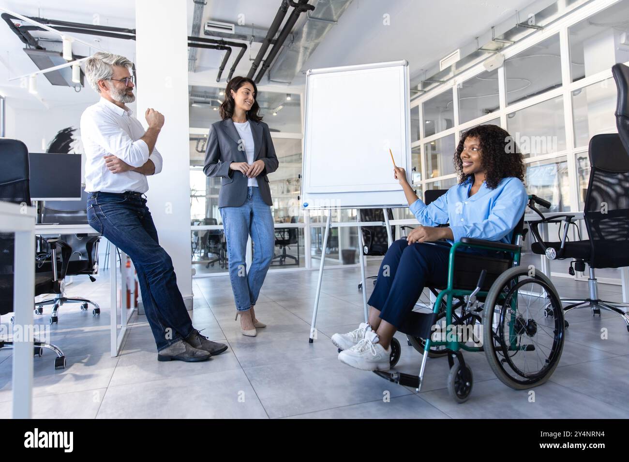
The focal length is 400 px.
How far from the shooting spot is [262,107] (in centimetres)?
735

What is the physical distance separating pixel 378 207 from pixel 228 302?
6.67 ft

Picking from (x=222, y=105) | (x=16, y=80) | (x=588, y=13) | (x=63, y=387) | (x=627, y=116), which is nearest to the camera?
(x=627, y=116)

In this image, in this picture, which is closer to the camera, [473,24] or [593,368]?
[593,368]

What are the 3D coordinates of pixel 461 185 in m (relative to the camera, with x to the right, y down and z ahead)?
(0.73, -0.22, 1.99)

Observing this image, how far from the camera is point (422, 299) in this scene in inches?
159

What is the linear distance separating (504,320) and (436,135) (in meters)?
6.05

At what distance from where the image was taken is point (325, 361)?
196 cm

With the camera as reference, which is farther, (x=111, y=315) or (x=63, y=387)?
(x=111, y=315)

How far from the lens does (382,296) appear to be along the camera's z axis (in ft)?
5.52

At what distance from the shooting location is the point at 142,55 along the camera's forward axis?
132 inches

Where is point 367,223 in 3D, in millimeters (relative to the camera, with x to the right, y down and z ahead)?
(480, -72, 3633)

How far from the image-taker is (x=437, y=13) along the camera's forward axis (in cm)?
495

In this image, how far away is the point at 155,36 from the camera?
3391 mm

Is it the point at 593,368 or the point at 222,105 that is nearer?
the point at 593,368

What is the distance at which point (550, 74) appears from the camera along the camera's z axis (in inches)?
224

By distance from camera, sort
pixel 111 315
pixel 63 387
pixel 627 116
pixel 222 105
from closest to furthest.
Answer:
pixel 627 116 < pixel 63 387 < pixel 111 315 < pixel 222 105

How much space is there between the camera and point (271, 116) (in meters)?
7.48

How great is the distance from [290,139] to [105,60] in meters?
4.98

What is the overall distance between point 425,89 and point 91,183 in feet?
20.7

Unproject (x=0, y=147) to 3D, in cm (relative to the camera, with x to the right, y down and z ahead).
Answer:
(-157, -42, 200)

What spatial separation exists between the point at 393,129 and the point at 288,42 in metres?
3.97

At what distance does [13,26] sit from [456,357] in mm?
6240
